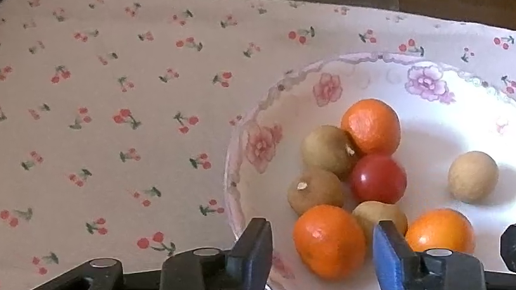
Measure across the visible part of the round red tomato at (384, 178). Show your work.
Physical span ≈ 2.9 cm
Edges: (350, 176), (406, 180)
Span in pixels = √((406 − 350)² + (180 − 176)²) = 56 px
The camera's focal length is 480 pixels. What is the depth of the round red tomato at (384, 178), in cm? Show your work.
Depth = focal length × physical span / span in pixels = 480 × 2.9 / 56 = 24.9 cm
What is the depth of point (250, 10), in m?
0.35
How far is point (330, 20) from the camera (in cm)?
35.0
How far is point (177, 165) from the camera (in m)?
0.25
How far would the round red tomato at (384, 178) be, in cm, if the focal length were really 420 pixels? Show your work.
Depth = focal length × physical span / span in pixels = 420 × 2.9 / 56 = 21.8 cm
